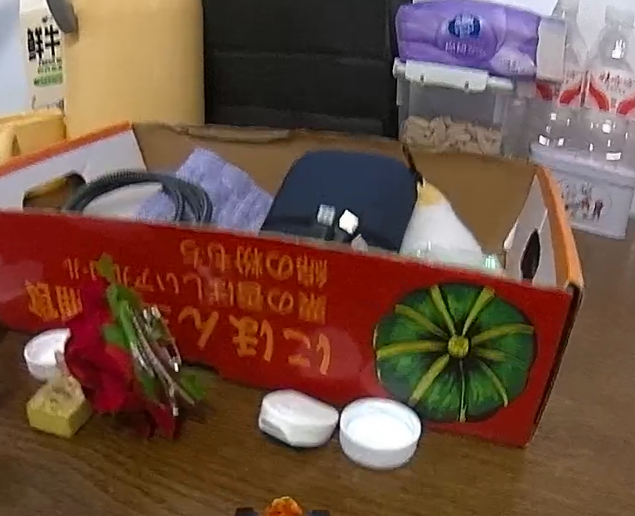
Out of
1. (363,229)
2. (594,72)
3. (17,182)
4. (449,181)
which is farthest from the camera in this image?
(594,72)

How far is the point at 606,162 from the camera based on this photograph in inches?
19.85

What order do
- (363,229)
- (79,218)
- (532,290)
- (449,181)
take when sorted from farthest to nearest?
(449,181) > (363,229) > (79,218) > (532,290)

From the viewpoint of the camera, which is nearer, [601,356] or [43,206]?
[601,356]

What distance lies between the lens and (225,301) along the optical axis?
8.95 inches

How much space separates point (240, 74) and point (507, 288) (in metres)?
0.489

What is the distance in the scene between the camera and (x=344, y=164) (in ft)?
1.030

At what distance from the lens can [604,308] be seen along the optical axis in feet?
1.156

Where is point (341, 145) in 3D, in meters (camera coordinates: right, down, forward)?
(0.018, -0.083, 0.423)

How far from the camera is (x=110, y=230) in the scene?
0.229 m

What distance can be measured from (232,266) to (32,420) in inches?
3.96

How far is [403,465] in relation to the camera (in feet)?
0.664

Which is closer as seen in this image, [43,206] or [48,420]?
[48,420]

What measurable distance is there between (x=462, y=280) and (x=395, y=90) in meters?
0.408

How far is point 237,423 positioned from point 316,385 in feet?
0.116

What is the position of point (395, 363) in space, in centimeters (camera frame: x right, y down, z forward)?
(2.9, 3.9, 21.5)

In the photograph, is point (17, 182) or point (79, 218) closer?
point (79, 218)

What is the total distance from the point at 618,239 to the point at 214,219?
373mm

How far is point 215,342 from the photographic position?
0.780ft

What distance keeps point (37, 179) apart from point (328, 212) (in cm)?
22.8

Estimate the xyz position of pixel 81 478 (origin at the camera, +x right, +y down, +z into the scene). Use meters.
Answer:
(-0.085, 0.076, 0.185)

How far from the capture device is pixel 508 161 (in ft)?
1.278

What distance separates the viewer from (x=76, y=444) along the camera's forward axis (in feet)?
0.661
